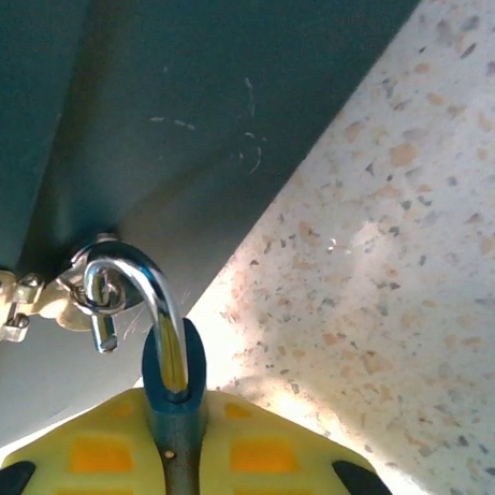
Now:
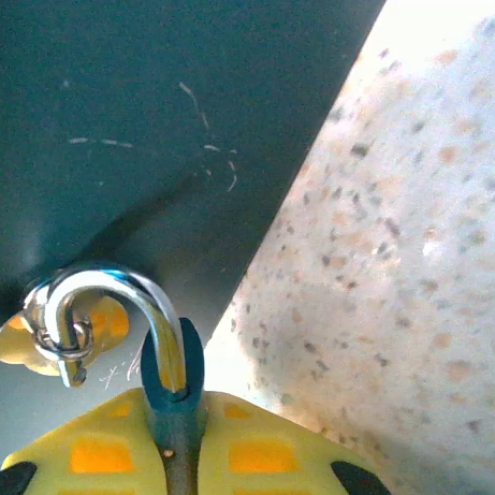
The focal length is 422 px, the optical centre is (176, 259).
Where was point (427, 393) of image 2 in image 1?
[337, 162]
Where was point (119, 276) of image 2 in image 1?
moved
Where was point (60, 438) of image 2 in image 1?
on the gripper
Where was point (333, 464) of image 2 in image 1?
on the gripper
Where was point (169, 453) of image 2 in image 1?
on the gripper
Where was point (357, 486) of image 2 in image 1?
on the gripper
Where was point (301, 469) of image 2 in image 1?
on the gripper
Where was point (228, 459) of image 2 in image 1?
on the gripper
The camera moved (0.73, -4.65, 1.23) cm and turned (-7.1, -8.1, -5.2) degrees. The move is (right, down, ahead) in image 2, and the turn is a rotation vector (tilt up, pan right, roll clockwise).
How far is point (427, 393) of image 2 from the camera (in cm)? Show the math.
Match in image 1: (337, 162)
Lens distortion: small
Without the rotation = (337, 162) rotated by (7.1, 8.1, 5.2) degrees = (429, 116)
Parallax in y = 116 - 393 = -277 px
Pixels from centre = 116 - 259 = -143 px
Depth = (focal length * move down - pixels from centre * move ahead) / parallax = (422 * (-4.65) - (-143) * 1.23) / (-277) = (-1962.3 - (-175.89)) / (-277) = -1786.41 / (-277) = 6.4 cm
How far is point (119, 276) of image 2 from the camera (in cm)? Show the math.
Match in image 1: it moved, so can't triangulate
Depth by eye: about 7.0 cm
